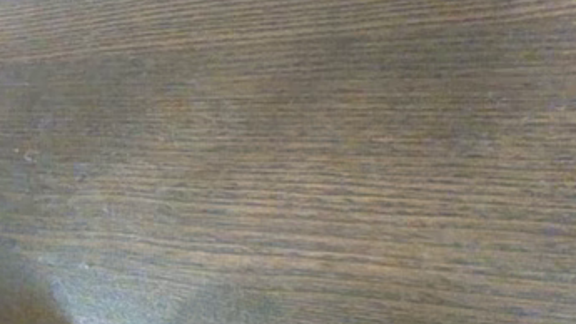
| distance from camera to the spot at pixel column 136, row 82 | 26.0cm |
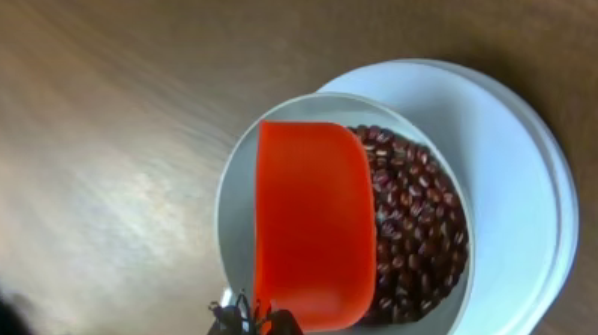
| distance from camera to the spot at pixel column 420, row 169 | 22.2cm |
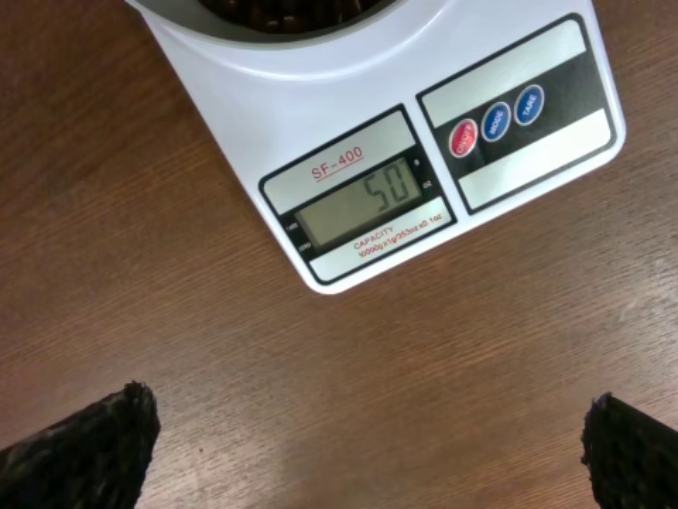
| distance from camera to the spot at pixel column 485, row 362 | 23.0cm |
